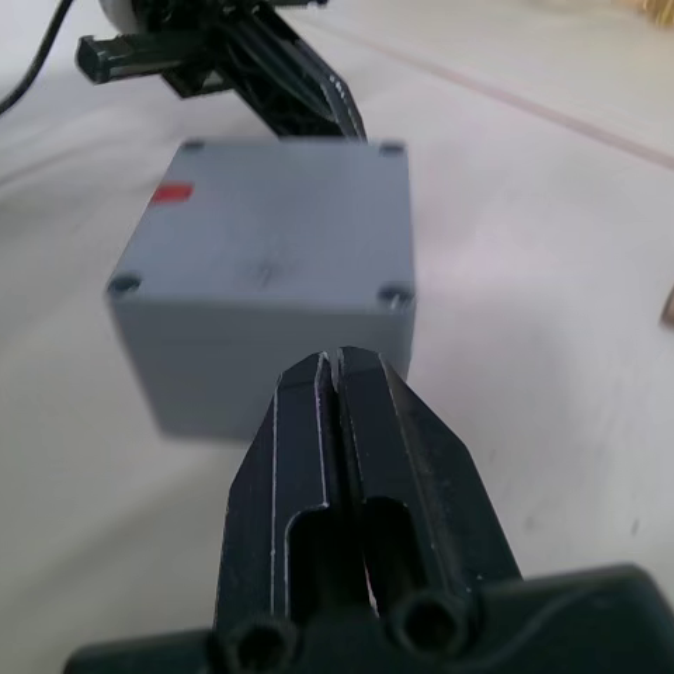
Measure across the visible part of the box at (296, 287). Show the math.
Physical size ~ 6.2 cm
Edges: (107, 292), (414, 284)
Size in pixels = sqrt((414 - 107)**2 + (292 - 284)**2) = 307 px
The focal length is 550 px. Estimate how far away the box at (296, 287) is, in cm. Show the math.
Distance from the camera = focal length * physical size / size in pixels = 550 * 6.2 / 307 = 11.1 cm
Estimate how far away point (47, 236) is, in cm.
20.9
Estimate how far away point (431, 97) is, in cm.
31.2
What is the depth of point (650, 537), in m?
0.139
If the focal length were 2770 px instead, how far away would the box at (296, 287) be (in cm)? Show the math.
Distance from the camera = focal length * physical size / size in pixels = 2770 * 6.2 / 307 = 55.9 cm
